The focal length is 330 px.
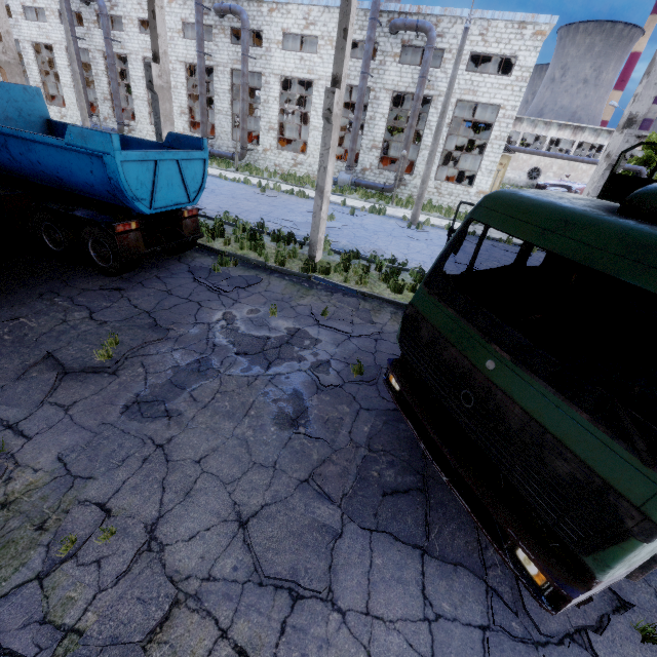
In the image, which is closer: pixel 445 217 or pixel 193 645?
pixel 193 645

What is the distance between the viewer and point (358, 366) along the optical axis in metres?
6.23

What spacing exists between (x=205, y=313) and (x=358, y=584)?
5.92 m

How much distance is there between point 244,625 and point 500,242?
19.7 m

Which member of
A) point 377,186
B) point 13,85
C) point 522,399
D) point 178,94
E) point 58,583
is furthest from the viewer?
point 178,94

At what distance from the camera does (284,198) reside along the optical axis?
19.8 m

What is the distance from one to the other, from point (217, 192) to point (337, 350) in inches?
611

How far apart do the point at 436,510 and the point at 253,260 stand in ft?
27.9

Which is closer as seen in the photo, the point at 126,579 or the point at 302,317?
the point at 126,579

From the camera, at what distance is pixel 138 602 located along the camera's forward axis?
3.01m

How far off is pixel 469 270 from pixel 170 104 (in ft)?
39.1

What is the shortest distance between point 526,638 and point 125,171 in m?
9.50

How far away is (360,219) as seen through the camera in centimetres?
1805

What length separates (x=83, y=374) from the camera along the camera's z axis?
5.36 meters

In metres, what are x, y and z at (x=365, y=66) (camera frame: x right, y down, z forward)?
(2.55, -17.84, 22.34)

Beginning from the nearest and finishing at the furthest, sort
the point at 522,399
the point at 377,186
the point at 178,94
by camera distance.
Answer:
the point at 522,399, the point at 377,186, the point at 178,94

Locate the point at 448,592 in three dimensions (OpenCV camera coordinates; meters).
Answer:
(1.26, 2.79, 3.47)

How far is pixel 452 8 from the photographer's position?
2036cm

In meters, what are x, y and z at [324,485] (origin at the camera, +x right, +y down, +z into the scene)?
(-0.05, 2.02, 4.23)

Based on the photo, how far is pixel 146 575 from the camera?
3.21 metres

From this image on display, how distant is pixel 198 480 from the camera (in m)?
4.11

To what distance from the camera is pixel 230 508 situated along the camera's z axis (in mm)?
3883

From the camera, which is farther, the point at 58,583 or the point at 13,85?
the point at 13,85
